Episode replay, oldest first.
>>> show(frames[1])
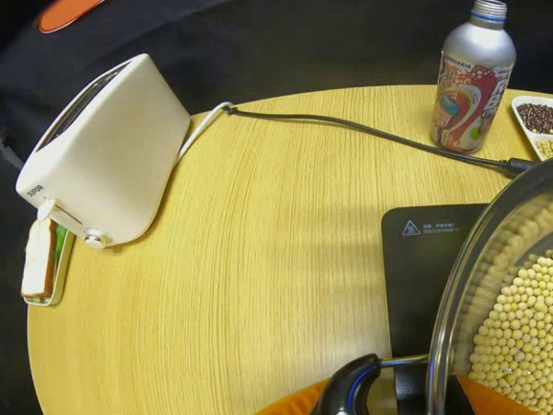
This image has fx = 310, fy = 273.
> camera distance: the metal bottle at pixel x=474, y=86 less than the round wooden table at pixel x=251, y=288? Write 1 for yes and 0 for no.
1
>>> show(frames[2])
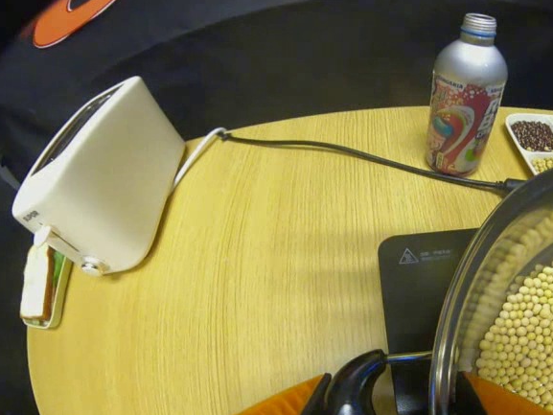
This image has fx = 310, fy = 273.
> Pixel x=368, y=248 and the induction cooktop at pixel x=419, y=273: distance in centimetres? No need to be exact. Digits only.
7
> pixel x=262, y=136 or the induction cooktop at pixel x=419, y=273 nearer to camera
induction cooktop at pixel x=419, y=273
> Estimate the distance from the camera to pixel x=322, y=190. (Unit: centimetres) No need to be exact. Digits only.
30
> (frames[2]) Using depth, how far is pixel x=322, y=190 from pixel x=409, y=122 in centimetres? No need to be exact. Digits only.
15
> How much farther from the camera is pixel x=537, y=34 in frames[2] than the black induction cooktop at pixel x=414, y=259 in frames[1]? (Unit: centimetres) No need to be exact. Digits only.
8
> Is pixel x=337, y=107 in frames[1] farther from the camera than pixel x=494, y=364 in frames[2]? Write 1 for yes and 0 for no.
1
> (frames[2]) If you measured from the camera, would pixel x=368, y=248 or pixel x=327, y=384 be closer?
pixel x=327, y=384
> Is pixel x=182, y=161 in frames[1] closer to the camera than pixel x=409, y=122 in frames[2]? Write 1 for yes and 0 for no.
0
